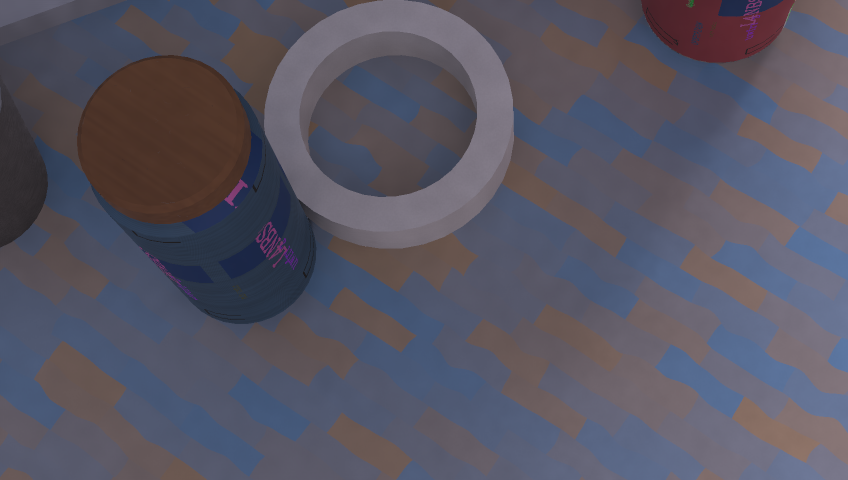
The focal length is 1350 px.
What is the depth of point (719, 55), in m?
0.58
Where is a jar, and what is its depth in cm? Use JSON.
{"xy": [197, 187], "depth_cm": 43.5}
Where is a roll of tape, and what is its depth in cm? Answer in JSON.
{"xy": [356, 46], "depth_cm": 58.9}
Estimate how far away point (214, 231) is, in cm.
45.7
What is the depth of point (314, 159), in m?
0.59
